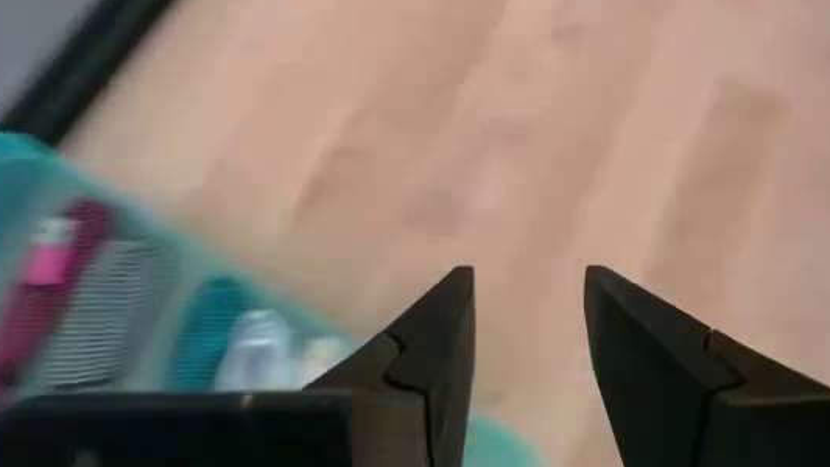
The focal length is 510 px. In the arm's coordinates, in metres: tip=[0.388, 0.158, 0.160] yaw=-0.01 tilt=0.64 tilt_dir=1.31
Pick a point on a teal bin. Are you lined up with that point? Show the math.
Teal bin: pixel (31, 182)
Spot straight below the gripper: (444, 313)
Offset right in the picture ≈ -0.196 m
Offset up in the picture ≈ 0.058 m
Picture right, in the arm's axes = (cos(yaw), sin(yaw)) = (cos(-0.01), sin(-0.01)) = (1.000, -0.010)
Picture up, in the arm's axes = (-sin(yaw), cos(yaw)) = (0.010, 1.000)
Move = offset right × picture right + offset up × picture up = -0.196 × (1.000, -0.010) + 0.058 × (0.010, 1.000) = (-0.195, 0.060) m
New position = tip + move = (0.388, 0.158) + (-0.195, 0.060) = (0.193, 0.218) m
Length of the move = √((-0.195)² + 0.060²) = 0.204 m
Lined up (within 0.02 m)? 0.204 ≥ 0.02, so no
